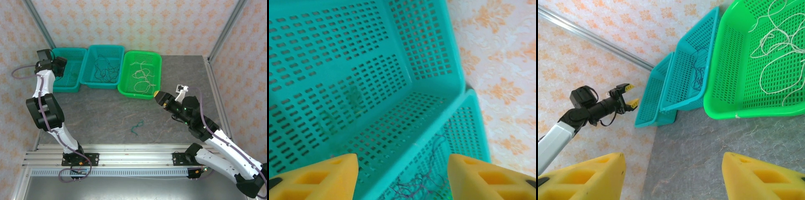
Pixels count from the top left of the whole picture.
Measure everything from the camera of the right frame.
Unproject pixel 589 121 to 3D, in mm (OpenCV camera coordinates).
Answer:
(-279, 74, 537)

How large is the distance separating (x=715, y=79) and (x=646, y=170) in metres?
0.568

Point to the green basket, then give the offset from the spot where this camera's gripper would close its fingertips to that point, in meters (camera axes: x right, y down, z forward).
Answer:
(726, 62), offset (0.150, -0.138, 0.370)

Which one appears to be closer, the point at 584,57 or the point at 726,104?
the point at 726,104

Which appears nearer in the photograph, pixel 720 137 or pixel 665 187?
pixel 720 137

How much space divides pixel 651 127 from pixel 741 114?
2.080 feet

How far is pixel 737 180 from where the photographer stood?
0.241 ft

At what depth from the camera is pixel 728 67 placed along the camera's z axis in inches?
18.16

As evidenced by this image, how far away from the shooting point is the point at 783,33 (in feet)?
1.309

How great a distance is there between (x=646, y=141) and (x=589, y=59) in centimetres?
50.2

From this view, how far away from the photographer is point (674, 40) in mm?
751

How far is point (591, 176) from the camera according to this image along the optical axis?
2.61 inches

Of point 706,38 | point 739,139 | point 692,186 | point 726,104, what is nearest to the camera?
point 739,139

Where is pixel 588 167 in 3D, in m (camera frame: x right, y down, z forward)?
(-0.039, 0.031, 0.073)

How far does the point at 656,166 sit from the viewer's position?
0.692 metres

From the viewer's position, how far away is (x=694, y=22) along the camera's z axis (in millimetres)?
647

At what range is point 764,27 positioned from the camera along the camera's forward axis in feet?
1.530

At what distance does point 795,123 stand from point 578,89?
24.31 inches
